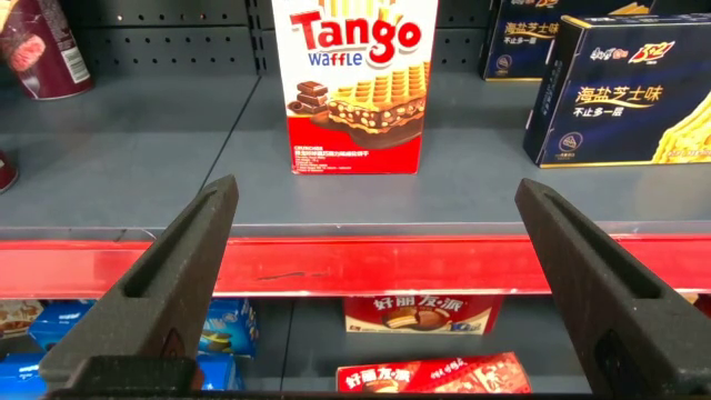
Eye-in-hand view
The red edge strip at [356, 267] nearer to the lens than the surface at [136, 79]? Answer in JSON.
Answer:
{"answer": true}
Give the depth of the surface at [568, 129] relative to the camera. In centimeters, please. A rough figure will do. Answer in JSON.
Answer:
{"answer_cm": 26}
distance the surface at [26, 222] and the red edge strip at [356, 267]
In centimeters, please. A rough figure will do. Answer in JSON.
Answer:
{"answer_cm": 22}
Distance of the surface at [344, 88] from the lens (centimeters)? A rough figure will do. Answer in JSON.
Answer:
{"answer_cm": 24}
